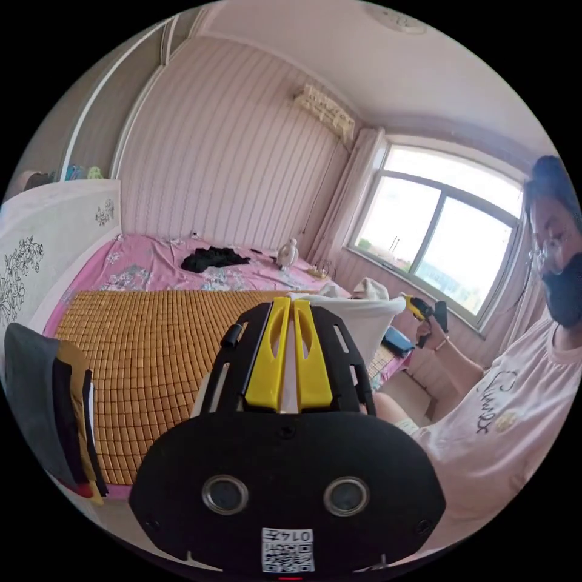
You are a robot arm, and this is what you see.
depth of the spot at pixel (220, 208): 184.6 centimeters
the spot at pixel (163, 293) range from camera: 84.3 centimeters
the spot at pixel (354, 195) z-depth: 221.7 centimeters
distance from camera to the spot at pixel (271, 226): 234.8 centimeters
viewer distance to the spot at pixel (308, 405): 6.0 centimeters
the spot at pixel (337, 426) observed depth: 4.7 centimeters
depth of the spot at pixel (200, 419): 4.6 centimeters
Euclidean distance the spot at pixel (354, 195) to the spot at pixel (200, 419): 284.7 centimeters
